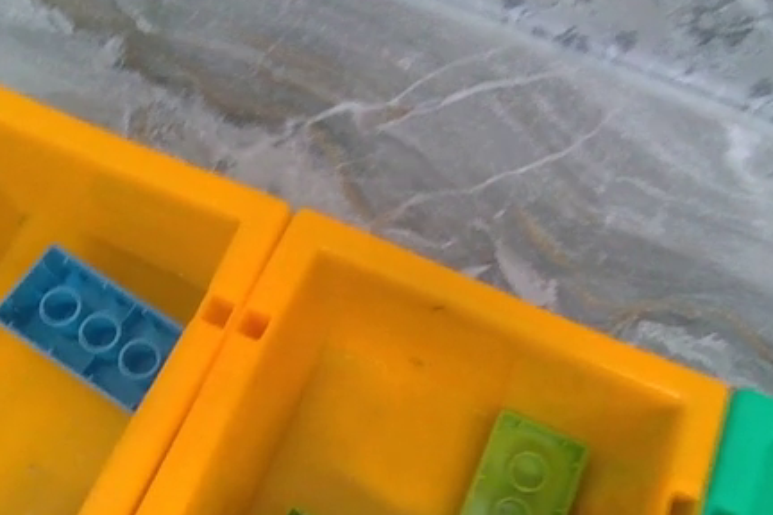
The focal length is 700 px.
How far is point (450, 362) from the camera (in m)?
0.209
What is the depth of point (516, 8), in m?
0.311
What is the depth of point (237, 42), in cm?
29.0
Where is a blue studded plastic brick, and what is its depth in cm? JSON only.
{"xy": [67, 310], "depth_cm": 22.7}
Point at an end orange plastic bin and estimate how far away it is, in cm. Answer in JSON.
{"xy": [369, 367], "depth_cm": 24.1}
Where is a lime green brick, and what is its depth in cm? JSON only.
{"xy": [516, 510], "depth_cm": 22.2}
